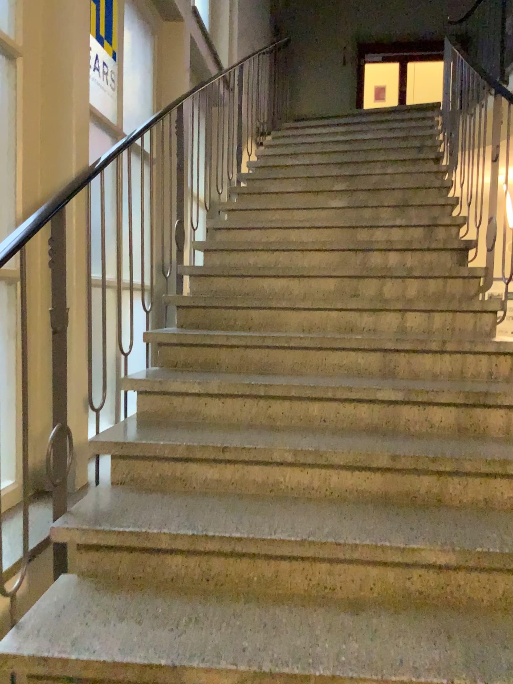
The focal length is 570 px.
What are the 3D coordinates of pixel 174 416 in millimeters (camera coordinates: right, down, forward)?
(-306, 308, 2125)

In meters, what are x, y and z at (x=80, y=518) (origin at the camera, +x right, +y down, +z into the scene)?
(-0.51, 0.54, 1.66)

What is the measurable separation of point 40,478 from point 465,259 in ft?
7.95

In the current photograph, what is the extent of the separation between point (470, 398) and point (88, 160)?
5.80 ft

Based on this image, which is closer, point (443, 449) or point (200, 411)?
point (443, 449)

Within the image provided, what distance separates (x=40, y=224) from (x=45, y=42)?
1.05 m

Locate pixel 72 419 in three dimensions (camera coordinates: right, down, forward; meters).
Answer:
(-0.55, 0.25, 1.70)

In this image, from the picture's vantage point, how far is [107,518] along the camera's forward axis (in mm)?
1662

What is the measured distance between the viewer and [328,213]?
377 centimetres

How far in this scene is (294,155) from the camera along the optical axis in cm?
486

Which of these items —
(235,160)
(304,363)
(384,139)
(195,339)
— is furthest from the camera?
(384,139)

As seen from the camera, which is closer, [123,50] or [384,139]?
[123,50]

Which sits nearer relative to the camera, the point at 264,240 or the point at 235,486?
the point at 235,486

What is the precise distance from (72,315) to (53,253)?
0.62ft

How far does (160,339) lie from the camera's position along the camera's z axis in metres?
2.55

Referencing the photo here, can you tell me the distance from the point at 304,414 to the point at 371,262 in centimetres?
136

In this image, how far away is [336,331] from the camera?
2.53m

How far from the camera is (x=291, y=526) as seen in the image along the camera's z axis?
162 centimetres

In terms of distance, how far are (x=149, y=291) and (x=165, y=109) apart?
982 mm

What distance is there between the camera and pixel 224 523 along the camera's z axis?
1628mm

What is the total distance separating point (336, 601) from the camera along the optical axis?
151 centimetres

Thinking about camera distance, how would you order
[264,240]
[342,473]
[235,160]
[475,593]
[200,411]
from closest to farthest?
[475,593] < [342,473] < [200,411] < [264,240] < [235,160]

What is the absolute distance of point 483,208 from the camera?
3092 millimetres
